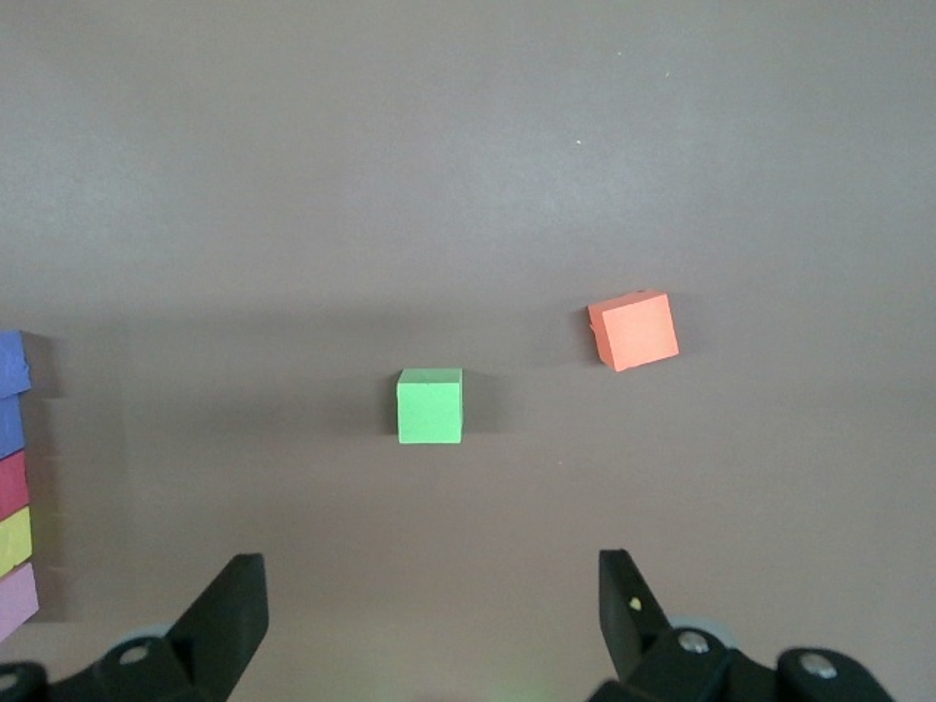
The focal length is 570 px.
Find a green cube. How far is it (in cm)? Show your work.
Position in the image: (430, 404)
Edge pixels: (397, 406), (462, 406)
Apparent size = 462 - 397 = 65 px
Physical size ≈ 6.2 cm
Depth = focal length · physical size / apparent size = 570 · 6.2 / 65 = 54.4 cm
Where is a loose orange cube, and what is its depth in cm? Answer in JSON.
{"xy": [633, 332], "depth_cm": 51.7}
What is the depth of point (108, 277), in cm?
56.1
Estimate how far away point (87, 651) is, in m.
0.644
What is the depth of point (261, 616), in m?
0.149
